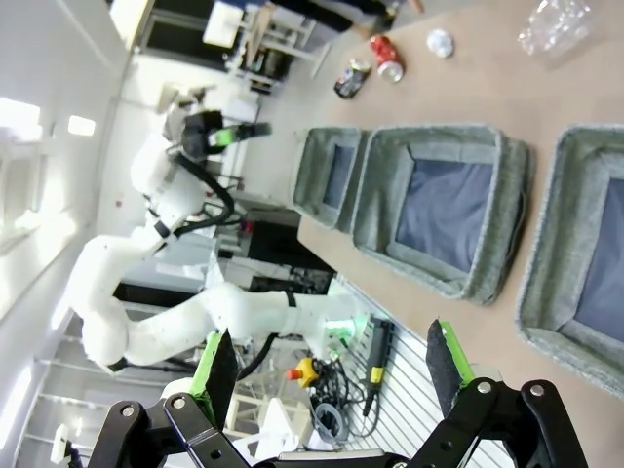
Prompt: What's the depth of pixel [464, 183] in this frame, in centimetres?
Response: 50.2

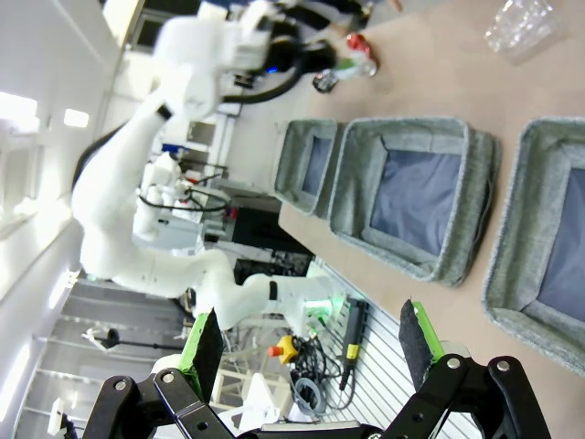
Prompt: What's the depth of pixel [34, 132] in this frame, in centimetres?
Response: 255.8

